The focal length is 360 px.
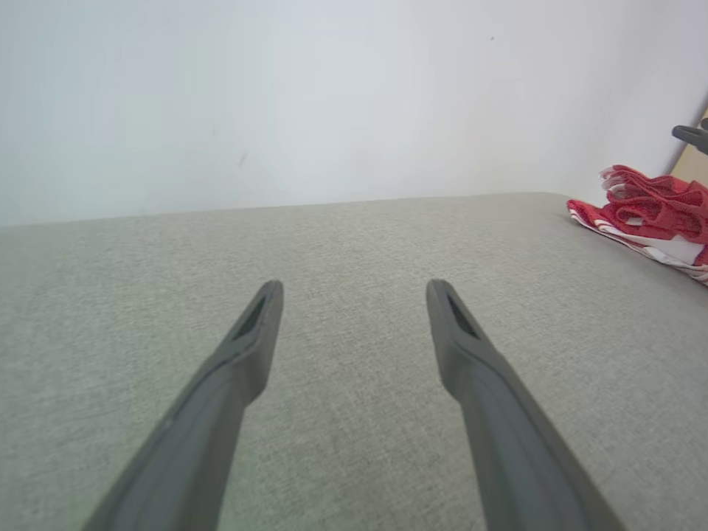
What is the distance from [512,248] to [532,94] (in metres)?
0.43

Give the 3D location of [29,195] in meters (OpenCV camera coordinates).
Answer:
(-0.330, -0.072, 0.348)

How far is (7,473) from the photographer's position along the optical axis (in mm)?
105

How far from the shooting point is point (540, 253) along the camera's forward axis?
0.31 meters

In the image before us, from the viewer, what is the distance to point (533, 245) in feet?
1.07

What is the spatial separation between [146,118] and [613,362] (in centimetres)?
45.0

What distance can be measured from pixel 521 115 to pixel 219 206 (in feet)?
1.71

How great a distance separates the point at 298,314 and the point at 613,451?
15.7cm

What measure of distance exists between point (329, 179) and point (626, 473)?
439 mm

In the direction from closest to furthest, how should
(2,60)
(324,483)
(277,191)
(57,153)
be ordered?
(324,483)
(2,60)
(57,153)
(277,191)

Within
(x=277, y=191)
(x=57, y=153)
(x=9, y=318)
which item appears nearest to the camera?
(x=9, y=318)

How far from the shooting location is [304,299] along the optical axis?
7.97 inches

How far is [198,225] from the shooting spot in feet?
0.87

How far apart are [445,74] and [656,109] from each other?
2.042 ft

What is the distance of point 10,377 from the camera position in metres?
0.13

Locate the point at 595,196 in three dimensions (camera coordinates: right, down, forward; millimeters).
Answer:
(575, -164, 849)

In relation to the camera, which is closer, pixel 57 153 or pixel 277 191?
pixel 57 153

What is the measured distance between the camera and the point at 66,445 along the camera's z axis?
11.6 centimetres

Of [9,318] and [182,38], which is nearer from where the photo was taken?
[9,318]

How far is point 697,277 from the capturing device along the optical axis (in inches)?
12.71

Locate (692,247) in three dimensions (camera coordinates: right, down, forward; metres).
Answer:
(0.320, -0.017, 0.331)

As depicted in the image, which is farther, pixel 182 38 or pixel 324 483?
pixel 182 38

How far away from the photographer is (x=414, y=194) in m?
0.59
